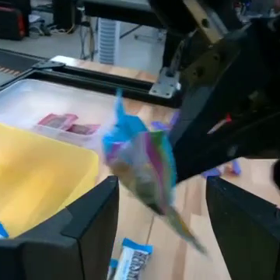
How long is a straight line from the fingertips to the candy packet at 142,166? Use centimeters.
The candy packet at 142,166 lies roughly 1.6cm from the fingertips.
